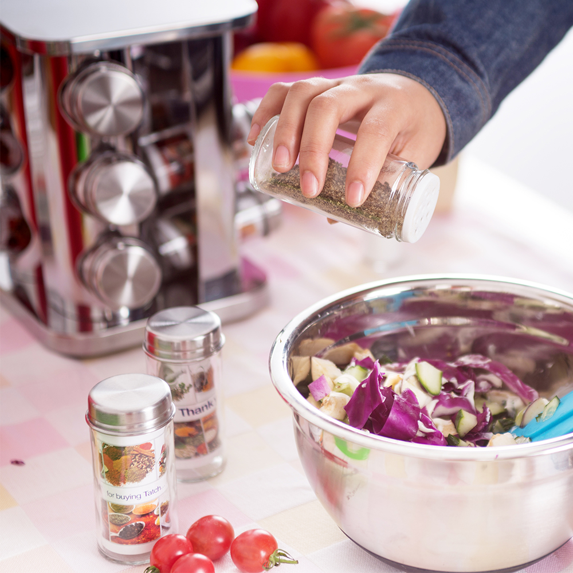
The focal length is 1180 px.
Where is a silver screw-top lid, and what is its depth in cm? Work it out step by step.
Location: (130, 404)
Edges: (87, 408), (171, 401)
Size in pixels = √((171 - 87)² + (408 - 401)²) = 84 px
True size ≈ 4.2 cm
Distance from the camera = focal length × true size / size in pixels = 1180 × 4.2 / 84 = 59.0 cm
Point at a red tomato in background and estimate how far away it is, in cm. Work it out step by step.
Location: (346, 34)
Edges: (311, 47), (394, 15)
Size in pixels = √((394 - 311)² + (47 - 15)²) = 89 px
True size ≈ 7.9 cm
Distance from the camera = focal length × true size / size in pixels = 1180 × 7.9 / 89 = 104.7 cm
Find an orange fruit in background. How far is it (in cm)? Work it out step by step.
Location: (275, 58)
Edges: (233, 59), (316, 57)
Size in pixels = √((316 - 233)² + (59 - 57)²) = 83 px
True size ≈ 7.2 cm
Distance from the camera = focal length × true size / size in pixels = 1180 × 7.2 / 83 = 102.4 cm
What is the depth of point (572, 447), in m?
0.538
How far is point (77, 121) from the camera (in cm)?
73.9
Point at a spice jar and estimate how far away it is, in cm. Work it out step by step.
Location: (132, 465)
Edges: (132, 374), (133, 563)
Size in pixels = √((133 - 132)² + (563 - 374)²) = 189 px
True size ≈ 9.6 cm
Distance from the camera = focal length × true size / size in pixels = 1180 × 9.6 / 189 = 59.9 cm
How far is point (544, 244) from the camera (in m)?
0.985
